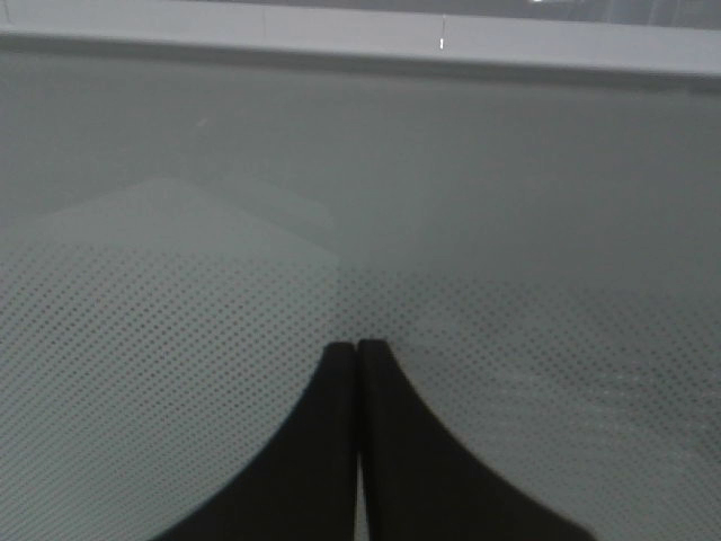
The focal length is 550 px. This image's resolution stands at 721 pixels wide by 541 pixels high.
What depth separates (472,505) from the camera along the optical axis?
0.06 metres

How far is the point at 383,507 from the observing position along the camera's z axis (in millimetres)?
64

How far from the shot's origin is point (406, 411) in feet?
0.29

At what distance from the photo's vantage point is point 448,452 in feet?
0.25

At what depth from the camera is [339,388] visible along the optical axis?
0.314 ft

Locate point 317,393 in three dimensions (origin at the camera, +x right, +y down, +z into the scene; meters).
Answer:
(-0.007, 0.025, 0.094)

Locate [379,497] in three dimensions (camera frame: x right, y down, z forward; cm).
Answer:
(0.2, 3.0, 6.7)

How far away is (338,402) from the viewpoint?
0.09 m

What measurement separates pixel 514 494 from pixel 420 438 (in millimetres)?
17

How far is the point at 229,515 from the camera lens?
63 mm

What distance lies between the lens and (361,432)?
9.7 cm

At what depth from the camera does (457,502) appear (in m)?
0.06

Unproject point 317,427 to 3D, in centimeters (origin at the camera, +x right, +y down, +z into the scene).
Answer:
(-0.6, 2.7, 8.4)
